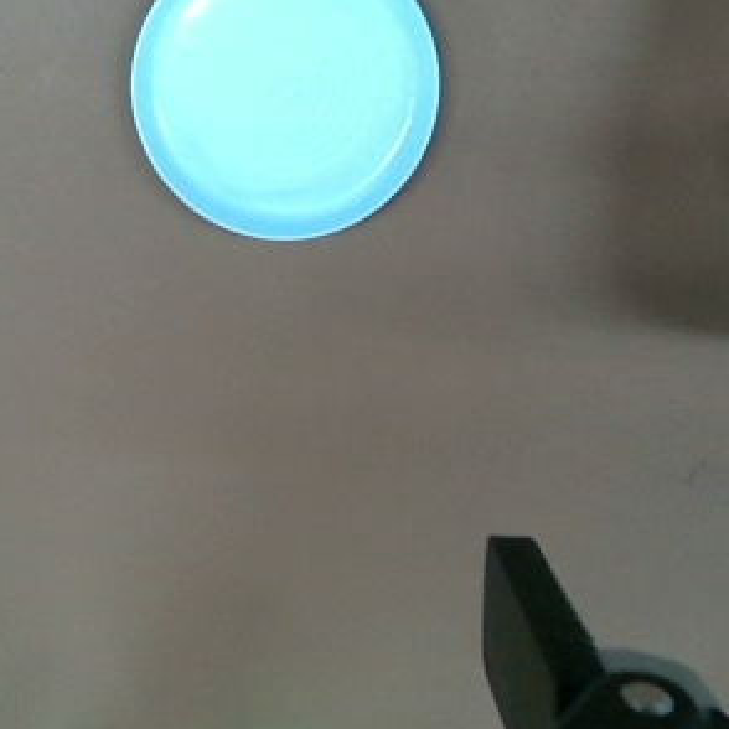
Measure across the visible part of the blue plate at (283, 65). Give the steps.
True size ≈ 18.4 cm
Edges: (132, 85), (437, 85)
Size in the image = 437 - 132 = 305 px
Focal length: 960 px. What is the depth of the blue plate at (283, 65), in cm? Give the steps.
Distance = focal length · true size / size in the image = 960 · 18.4 / 305 = 57.9 cm
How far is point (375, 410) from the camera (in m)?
0.636
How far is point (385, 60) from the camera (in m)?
0.580
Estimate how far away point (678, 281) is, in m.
0.608
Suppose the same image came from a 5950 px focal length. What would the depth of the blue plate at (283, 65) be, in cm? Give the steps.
Distance = focal length · true size / size in the image = 5950 · 18.4 / 305 = 359.0 cm
